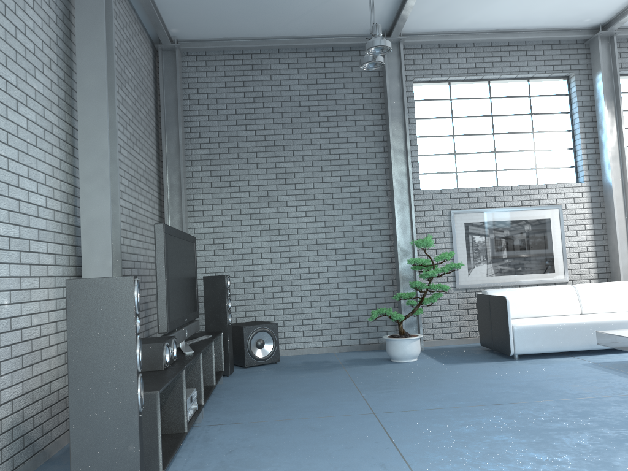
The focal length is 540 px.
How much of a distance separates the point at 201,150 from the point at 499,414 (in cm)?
480

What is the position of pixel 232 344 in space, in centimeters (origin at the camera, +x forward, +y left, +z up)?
(628, 94, -126)

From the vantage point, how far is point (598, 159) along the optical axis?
7.23m

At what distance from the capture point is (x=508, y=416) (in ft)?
11.8

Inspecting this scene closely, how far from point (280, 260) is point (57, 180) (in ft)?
11.7

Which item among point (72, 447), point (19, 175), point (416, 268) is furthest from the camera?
point (416, 268)

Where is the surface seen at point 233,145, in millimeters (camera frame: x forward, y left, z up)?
(6952, 1023, 1156)

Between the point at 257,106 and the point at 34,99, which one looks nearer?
the point at 34,99

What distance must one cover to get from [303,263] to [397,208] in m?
1.37

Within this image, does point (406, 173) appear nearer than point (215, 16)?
No

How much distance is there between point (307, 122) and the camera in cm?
703

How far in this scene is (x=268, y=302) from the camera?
6835 millimetres

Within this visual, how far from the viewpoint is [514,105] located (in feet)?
24.3

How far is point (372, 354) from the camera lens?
650 centimetres

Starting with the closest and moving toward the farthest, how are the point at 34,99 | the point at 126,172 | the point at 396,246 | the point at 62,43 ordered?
the point at 34,99, the point at 62,43, the point at 126,172, the point at 396,246

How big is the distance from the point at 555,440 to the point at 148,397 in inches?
87.8

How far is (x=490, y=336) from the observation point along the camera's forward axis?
6.07 m

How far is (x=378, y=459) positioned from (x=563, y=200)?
5.41 m

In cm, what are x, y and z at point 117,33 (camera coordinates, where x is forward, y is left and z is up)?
(521, 188, 194)

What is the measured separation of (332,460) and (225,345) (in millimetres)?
2873

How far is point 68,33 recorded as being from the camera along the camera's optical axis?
3.94 meters

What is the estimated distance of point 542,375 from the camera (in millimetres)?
4819
